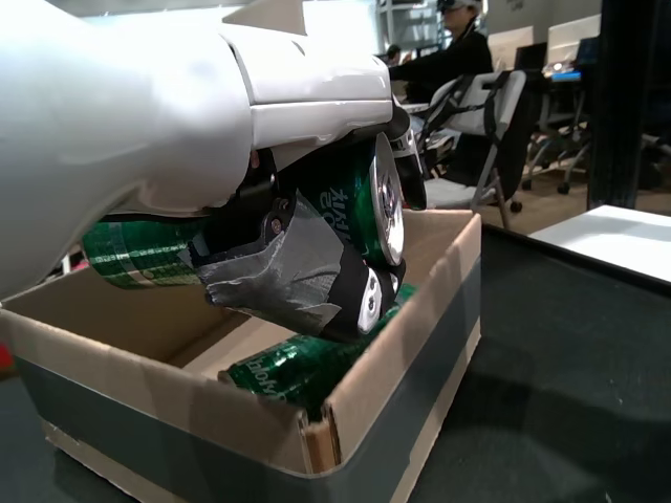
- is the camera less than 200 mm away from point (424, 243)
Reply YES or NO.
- NO
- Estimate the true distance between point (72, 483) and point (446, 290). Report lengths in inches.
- Approx. 8.9 in
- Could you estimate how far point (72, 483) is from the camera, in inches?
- Approx. 8.9 in
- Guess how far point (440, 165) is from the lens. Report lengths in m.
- Approx. 2.022 m
